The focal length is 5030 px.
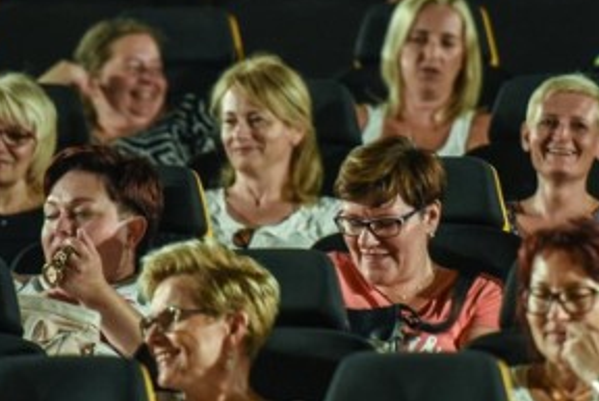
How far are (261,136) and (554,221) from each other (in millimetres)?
852

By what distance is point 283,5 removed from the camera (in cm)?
1519

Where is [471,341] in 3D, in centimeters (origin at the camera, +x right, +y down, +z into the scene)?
(33, 27, 967)

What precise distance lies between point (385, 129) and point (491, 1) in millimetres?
1729

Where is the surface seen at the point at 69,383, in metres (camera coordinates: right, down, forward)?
(-0.40, 0.32, 8.80)

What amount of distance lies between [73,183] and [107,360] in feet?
6.95

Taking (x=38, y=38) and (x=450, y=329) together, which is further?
(x=38, y=38)

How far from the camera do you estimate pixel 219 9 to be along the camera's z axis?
14.5 metres

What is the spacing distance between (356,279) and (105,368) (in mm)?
1954

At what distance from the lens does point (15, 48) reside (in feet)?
49.5

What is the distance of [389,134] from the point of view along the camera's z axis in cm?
1300

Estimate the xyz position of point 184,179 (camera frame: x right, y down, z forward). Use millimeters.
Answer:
(-263, -47, 11464)

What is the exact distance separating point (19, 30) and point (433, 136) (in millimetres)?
2579

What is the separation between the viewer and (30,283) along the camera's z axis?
428 inches

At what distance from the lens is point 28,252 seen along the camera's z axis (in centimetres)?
1126

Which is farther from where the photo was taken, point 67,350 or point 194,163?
point 194,163

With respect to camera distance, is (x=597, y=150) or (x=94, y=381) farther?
(x=597, y=150)

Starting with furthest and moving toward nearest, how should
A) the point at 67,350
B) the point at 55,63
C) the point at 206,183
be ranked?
the point at 55,63, the point at 206,183, the point at 67,350

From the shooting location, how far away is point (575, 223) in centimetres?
905

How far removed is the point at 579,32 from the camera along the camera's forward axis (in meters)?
14.7

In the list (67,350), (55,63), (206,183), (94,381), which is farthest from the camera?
(55,63)

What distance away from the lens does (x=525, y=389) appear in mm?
9116

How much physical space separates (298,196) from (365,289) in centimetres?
136
